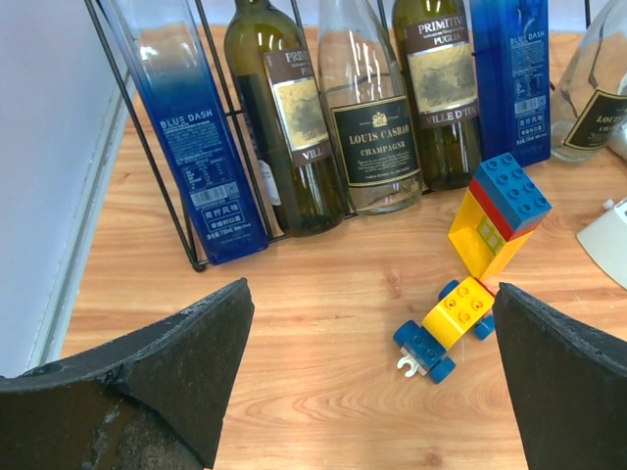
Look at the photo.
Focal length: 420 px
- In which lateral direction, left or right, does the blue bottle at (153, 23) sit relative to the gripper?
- Left.
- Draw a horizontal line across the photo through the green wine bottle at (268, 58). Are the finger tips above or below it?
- Below.
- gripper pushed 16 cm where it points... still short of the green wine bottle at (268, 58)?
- Yes.
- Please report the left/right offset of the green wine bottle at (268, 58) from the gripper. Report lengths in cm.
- Left: 9 cm.
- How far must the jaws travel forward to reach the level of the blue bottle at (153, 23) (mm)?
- 262 mm.
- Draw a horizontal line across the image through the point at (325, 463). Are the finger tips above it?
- Yes.
